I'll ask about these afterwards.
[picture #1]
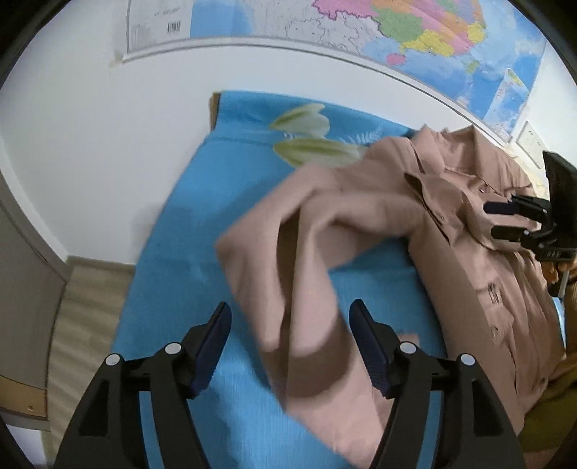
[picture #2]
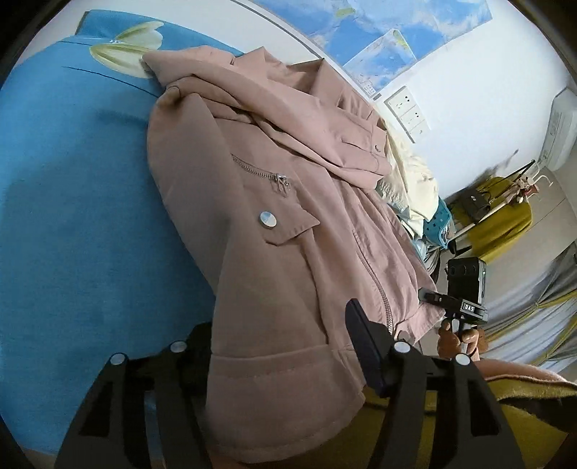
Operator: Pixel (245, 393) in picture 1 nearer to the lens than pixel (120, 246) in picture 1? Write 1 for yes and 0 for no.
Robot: 1
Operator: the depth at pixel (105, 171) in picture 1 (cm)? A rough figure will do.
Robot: 41
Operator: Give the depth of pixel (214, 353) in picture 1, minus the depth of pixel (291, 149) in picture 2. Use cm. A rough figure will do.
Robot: -15
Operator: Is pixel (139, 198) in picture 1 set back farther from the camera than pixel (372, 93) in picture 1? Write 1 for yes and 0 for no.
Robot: 1
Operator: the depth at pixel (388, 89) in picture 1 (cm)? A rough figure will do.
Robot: 31
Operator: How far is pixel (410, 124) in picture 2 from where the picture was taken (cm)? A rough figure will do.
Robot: 55
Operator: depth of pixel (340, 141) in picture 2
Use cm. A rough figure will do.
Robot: 31
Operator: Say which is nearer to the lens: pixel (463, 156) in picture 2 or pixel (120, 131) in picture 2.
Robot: pixel (120, 131) in picture 2
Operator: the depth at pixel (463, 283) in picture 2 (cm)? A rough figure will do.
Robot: 30
